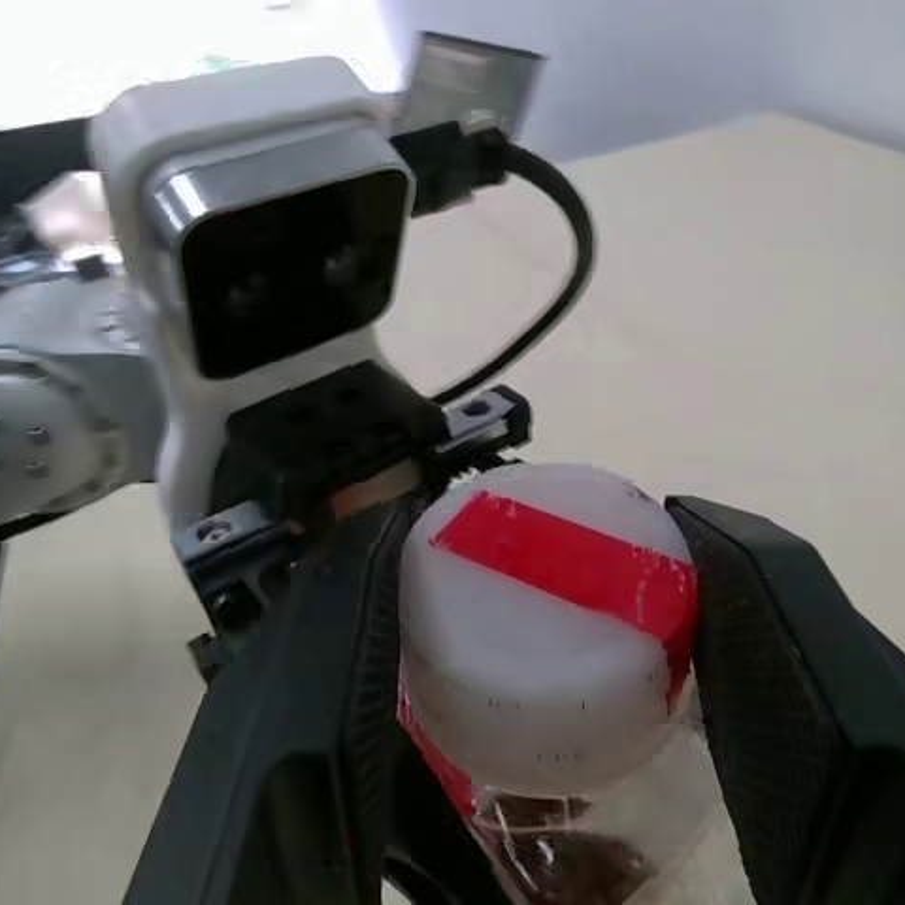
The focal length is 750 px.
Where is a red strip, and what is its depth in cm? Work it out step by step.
Location: (611, 575)
Edge pixels: (461, 510), (694, 613)
Span in pixels = sqrt((694 - 461)^2 + (613 - 510)^2) = 255 px
Physical span: about 2.9 cm
Distance from the camera = focal length * physical span / span in pixels = 750 * 2.9 / 255 = 8.5 cm
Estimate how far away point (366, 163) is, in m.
0.12
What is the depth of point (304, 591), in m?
0.07
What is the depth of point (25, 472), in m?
0.20
